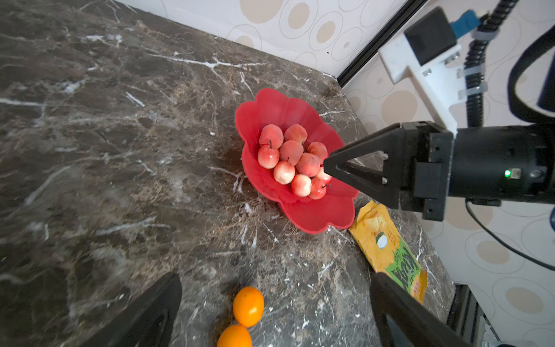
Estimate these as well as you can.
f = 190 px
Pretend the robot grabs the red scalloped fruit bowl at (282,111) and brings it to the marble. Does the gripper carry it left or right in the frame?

Left

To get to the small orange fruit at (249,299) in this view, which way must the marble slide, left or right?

Right

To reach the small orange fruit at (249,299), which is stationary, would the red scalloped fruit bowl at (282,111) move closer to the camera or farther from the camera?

Closer

